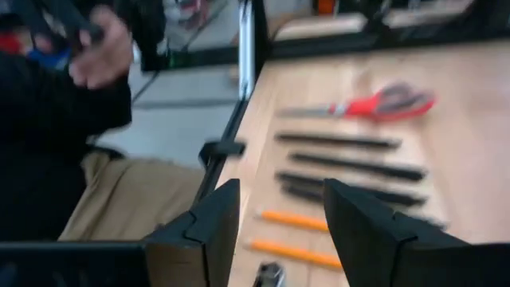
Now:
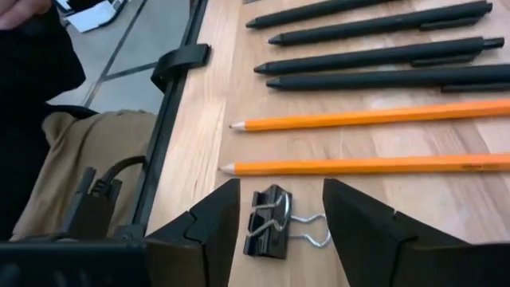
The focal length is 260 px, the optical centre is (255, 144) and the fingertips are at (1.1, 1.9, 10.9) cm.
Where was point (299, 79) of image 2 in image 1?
[303, 188]
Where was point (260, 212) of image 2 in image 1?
[262, 278]
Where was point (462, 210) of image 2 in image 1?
out of view
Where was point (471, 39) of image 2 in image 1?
[409, 194]
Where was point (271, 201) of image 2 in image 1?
[271, 273]
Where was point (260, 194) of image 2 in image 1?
[264, 266]
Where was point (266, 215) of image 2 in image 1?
[266, 282]
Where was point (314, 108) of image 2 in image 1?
[309, 212]
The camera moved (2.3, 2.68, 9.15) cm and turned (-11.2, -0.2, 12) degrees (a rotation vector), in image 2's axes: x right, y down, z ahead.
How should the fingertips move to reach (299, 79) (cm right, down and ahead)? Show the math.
Same point in image 1: (303, 188)
Lens distortion: small
Without the rotation = (303, 188) rotated by (11.2, 0.2, -12) degrees = (306, 126)
Disparity in y = 126 − 79 = 47 px
Pixels from centre = 126 − 144 = -18 px
Depth = (focal length × move down − pixels from centre × move ahead) ÷ disparity = (260 × 2.68 − (-18) × 9.15) ÷ 47 = (696.8 − (-164.7)) ÷ 47 = 861.5 ÷ 47 = 18.3 cm
Right of the camera = (x − centre x) × depth ÷ focal length = (299 − 255) × 18.3 ÷ 260 = 3.1 cm
Down from the camera = (y − centre y) × depth ÷ focal length = (79 − 144) × 18.3 ÷ 260 = -4.6 cm
Offset = (right, down, depth) − fingertips = (3.1, -4.6, 18.3) − (1.1, 1.9, 10.9) = (2.0, -6.5, 7.4) cm
Would closing now pinch that exact spot? no
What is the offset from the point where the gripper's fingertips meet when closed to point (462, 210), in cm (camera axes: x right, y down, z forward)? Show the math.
Same point in image 1: out of view, so can't triangulate
Estimated depth ≈ 11.0 cm
Right of the camera = (x − centre x) × depth ÷ focal length = (462 − 255) × 11.0 ÷ 260 = 8.8 cm
Down from the camera = (y − centre y) × depth ÷ focal length = (210 − 144) × 11.0 ÷ 260 = 2.8 cm
Offset = (right, down, depth) − fingertips = (8.8, 2.8, 11.0) − (1.1, 1.9, 10.9) = (7.7, 0.9, 0.1) cm
Would closing now pinch that exact spot? no
